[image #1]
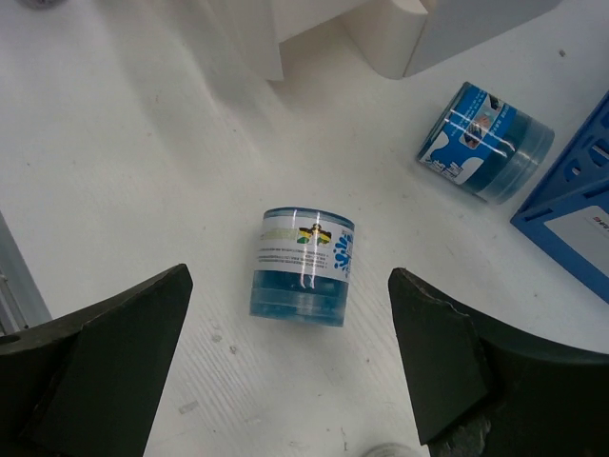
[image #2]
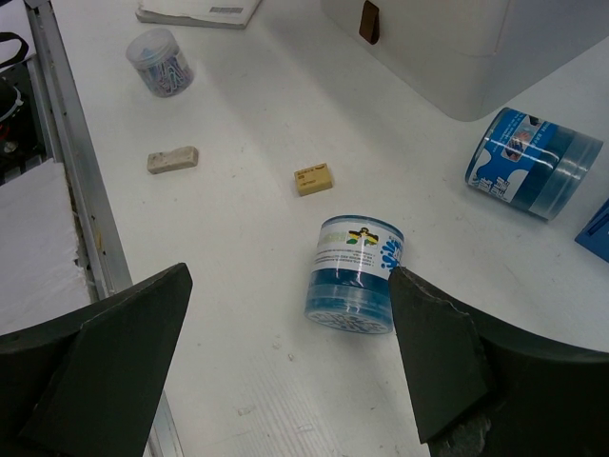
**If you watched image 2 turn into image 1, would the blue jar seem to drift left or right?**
Left

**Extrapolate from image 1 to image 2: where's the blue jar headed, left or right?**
Right

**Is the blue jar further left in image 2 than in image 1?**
No

